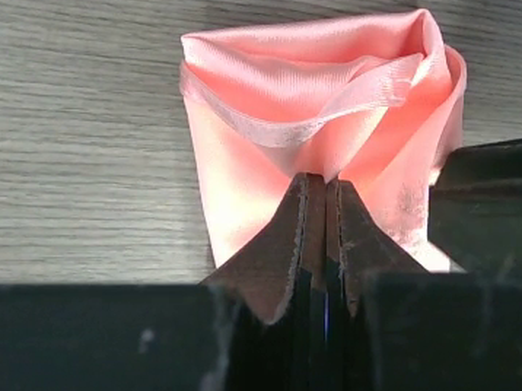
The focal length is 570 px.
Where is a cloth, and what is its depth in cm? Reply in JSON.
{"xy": [353, 99], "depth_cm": 14.4}
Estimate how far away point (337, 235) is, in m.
0.102
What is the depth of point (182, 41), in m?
0.155
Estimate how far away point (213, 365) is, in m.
0.033
